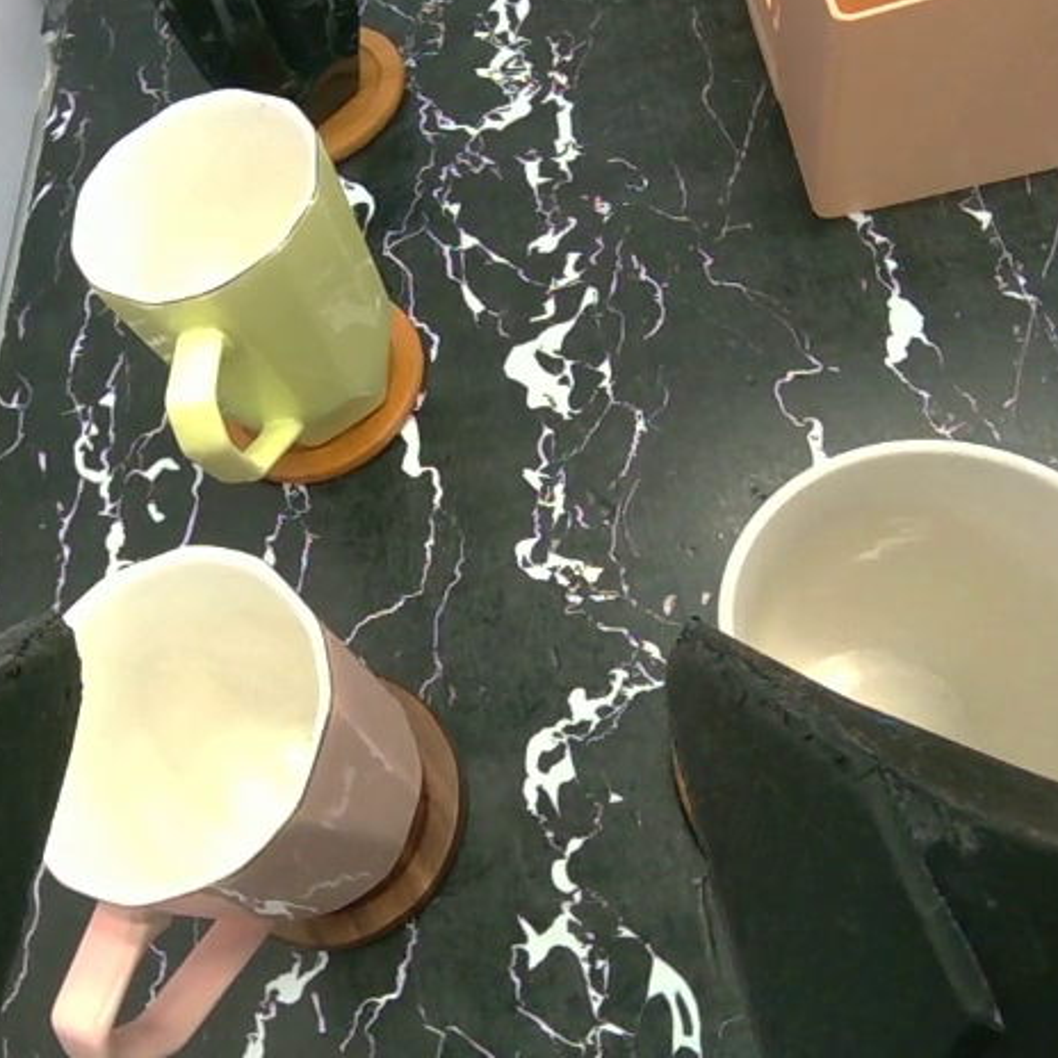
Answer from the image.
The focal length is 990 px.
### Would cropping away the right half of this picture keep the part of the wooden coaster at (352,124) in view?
yes

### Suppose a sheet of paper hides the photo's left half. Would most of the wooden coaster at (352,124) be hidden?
yes

